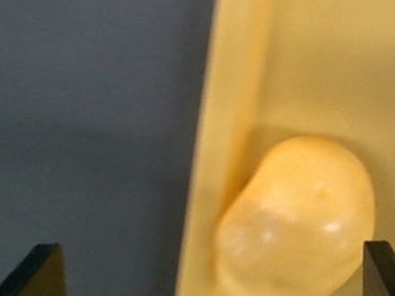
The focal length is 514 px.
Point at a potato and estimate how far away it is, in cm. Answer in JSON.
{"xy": [296, 222], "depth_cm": 22.4}
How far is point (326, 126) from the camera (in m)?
0.260
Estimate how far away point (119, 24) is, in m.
0.254
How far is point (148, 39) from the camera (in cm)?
25.5
